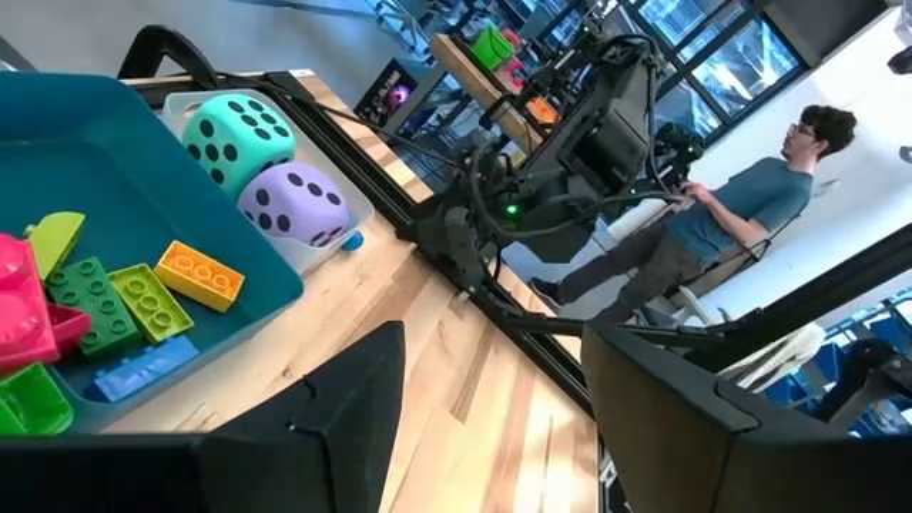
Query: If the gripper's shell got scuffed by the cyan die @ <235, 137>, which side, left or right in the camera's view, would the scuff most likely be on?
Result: left
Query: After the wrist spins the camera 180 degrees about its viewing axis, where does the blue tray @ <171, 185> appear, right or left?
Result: right
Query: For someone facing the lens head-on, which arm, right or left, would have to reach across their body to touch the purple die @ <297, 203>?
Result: left
